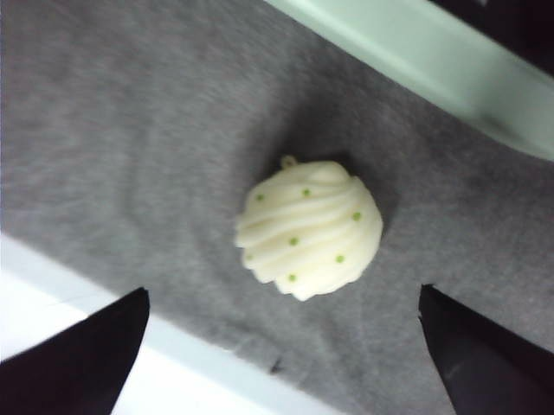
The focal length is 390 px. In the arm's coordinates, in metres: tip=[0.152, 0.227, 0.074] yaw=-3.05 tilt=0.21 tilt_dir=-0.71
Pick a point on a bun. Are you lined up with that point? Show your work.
Bun: at (307, 228)
Going straight down, the gripper lands at: (296, 270)
Offset right in the image ≈ 0.004 m
Offset up in the image ≈ 0.017 m
Image right, in the arm's axes = (cos(yaw), sin(yaw)) = (cos(-3.05), sin(-3.05)) = (-0.996, -0.091)
Image up, in the arm's axes = (-sin(yaw), cos(yaw)) = (0.091, -0.996)
Move = offset right × image right + offset up × image up = 0.004 × (-0.996, -0.091) + 0.017 × (0.091, -0.996) = (-0.002, -0.017) m
New position = tip + move = (0.152, 0.227) + (-0.002, -0.017) = (0.150, 0.210) m
Distance to move = √((-0.002)² + (-0.017)²) = 0.017 m
Lined up (within 0.02 m)? 0.017 < 0.02, so yes
